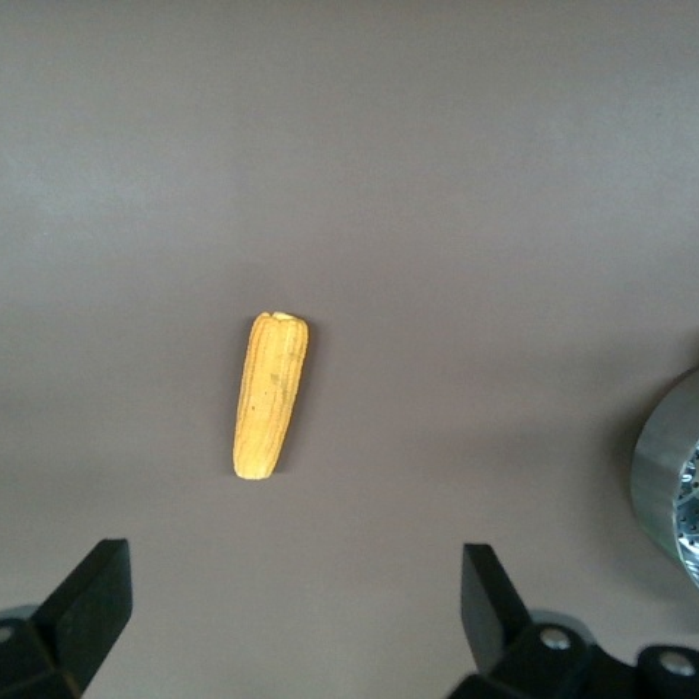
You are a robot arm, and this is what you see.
left shift needed to align gripper with the corn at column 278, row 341?
A. Yes
B. No
A. Yes
Compute the depth of the corn in camera coordinates.
A. 48.9cm
B. 81.9cm
A. 48.9cm
From what the wrist cam shows, up or down to be dead-on the corn?
A. up
B. down
A. up
